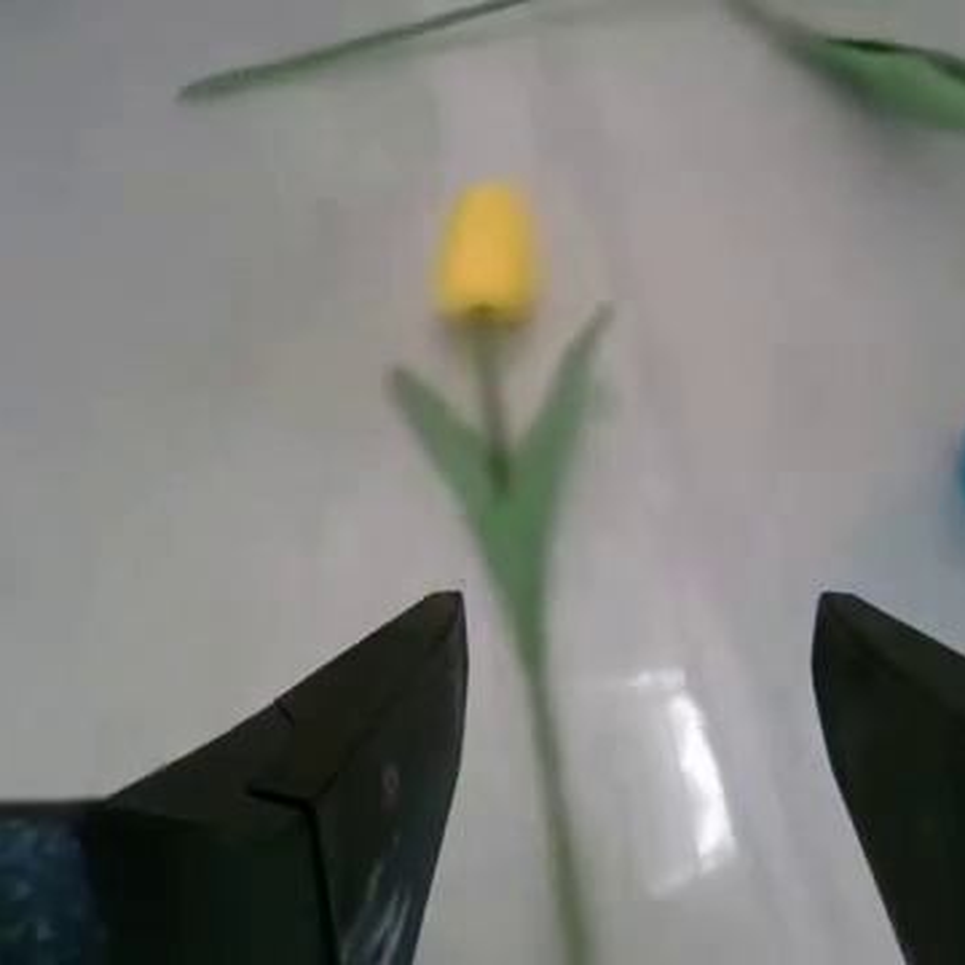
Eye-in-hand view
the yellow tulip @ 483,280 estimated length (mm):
45
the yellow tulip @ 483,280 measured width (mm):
31
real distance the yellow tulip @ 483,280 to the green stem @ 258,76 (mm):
163
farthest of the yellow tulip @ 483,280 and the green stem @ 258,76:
green stem
